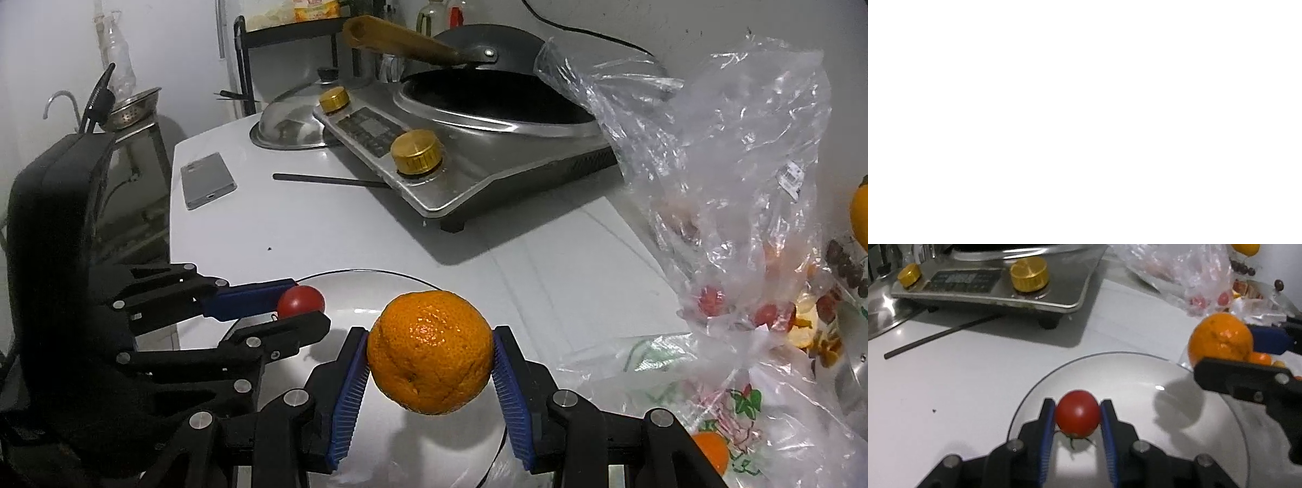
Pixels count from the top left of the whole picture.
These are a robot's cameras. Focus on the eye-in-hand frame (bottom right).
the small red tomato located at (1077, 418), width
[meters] 0.026 meters.
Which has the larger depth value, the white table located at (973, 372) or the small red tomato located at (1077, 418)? The white table.
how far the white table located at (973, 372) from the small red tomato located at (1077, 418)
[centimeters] 15.3 centimeters.
